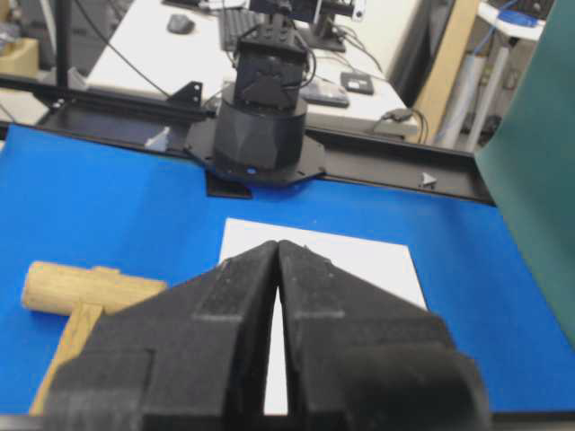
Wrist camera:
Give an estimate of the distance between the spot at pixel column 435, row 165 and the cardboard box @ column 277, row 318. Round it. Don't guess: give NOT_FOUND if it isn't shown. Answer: NOT_FOUND
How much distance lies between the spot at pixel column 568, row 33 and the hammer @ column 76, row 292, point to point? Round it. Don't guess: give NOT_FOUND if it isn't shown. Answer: 58 centimetres.
